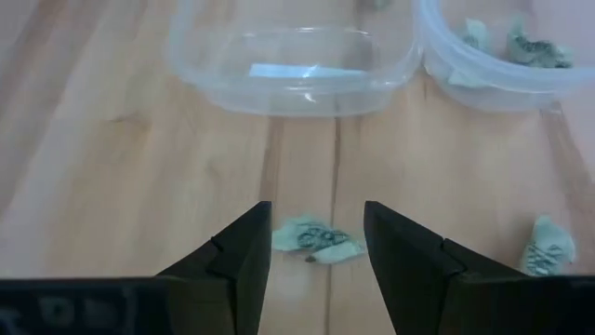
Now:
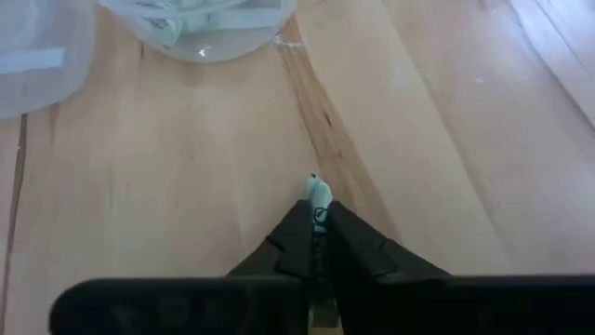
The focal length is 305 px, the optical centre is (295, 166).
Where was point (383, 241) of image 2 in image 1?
on the gripper
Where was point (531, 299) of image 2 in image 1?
on the gripper
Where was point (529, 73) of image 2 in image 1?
out of view
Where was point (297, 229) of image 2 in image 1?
on the gripper
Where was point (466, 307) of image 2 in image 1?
on the gripper
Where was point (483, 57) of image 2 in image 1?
out of view
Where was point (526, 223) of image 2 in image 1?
out of view
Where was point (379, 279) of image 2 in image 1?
on the gripper
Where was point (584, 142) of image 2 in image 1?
out of view
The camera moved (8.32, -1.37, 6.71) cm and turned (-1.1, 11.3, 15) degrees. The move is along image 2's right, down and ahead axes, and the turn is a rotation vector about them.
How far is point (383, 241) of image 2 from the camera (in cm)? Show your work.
Same point in image 1: it moves with the camera, so can't triangulate
Depth ≈ 7.4 cm
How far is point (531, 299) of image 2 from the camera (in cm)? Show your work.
Same point in image 1: it moves with the camera, so can't triangulate
Depth ≈ 3.5 cm
